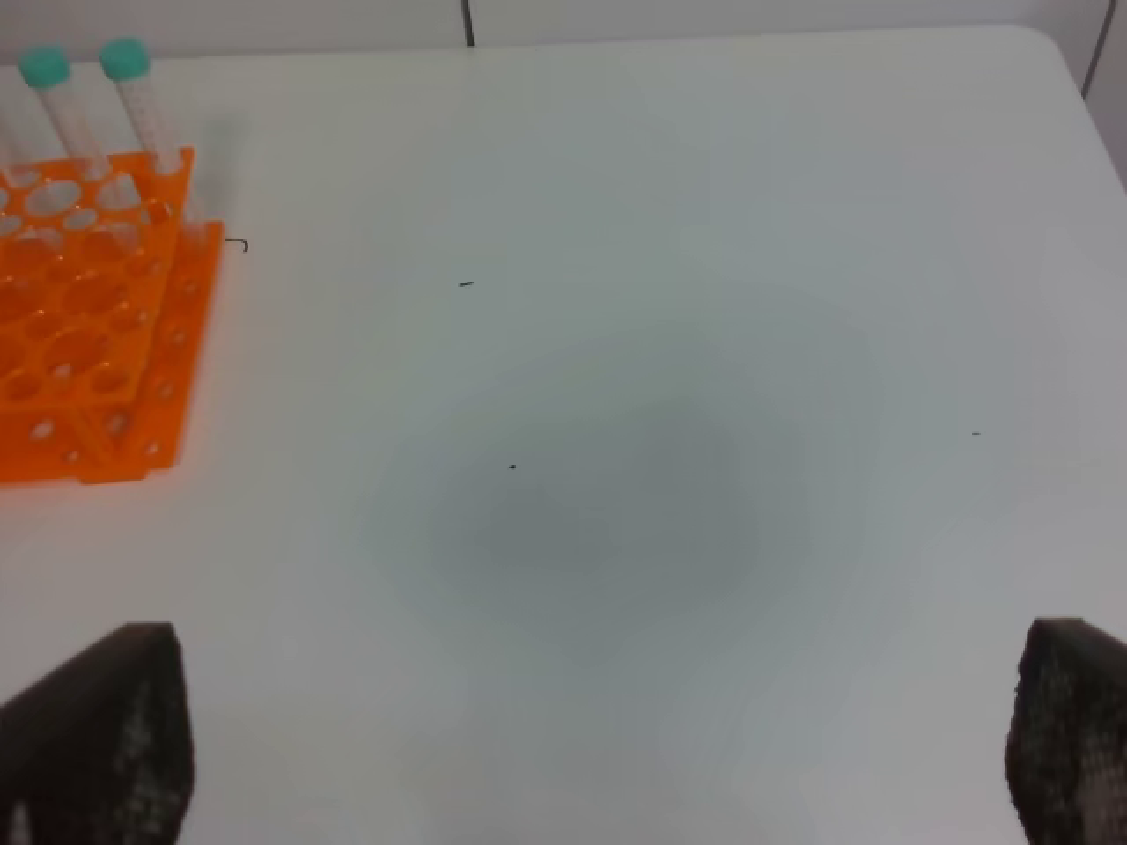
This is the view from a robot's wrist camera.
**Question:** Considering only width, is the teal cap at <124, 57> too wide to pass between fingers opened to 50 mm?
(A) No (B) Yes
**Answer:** A

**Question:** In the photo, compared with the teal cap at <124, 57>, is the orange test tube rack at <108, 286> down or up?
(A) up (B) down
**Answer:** B

